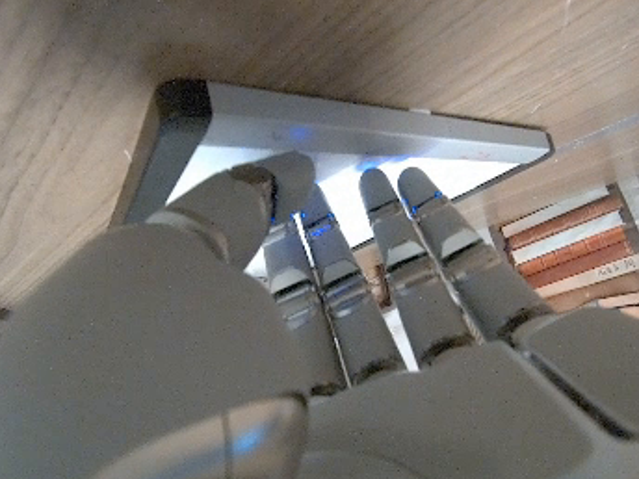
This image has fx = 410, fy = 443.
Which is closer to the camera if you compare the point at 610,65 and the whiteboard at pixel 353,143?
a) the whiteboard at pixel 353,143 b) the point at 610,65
a) the whiteboard at pixel 353,143
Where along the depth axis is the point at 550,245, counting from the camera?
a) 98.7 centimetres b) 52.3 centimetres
b) 52.3 centimetres
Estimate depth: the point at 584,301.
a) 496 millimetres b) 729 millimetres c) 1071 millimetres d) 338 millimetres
a) 496 millimetres
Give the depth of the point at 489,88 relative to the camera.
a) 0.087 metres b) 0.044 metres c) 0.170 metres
c) 0.170 metres
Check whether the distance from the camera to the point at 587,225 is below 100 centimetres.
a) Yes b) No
a) Yes
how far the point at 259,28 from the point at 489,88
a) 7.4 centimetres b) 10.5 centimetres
b) 10.5 centimetres
